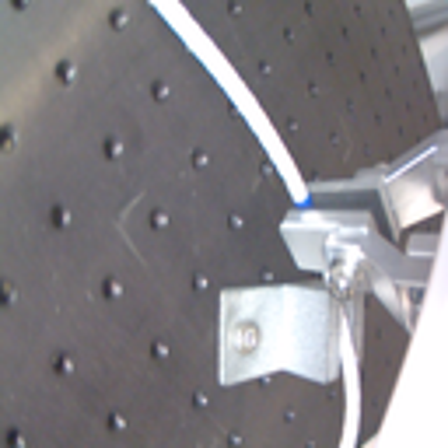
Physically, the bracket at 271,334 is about 0.047 meters in length.
